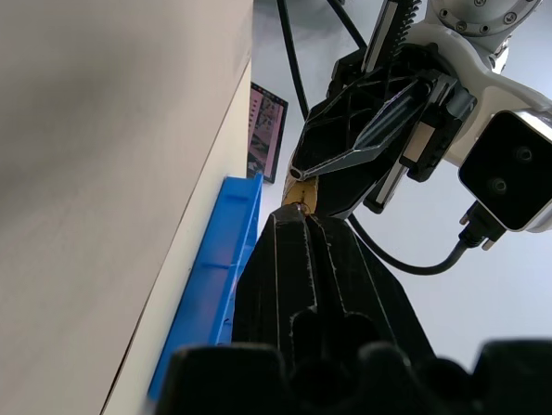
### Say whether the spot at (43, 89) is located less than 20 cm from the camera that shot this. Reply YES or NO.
YES.

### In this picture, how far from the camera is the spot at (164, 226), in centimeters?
35.4 cm.

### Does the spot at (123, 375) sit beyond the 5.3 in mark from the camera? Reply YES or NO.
YES.

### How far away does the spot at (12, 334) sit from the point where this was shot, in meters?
0.171 m.

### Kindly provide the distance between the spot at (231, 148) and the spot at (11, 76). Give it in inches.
19.1 in.

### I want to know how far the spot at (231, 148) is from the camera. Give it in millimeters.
619 mm.

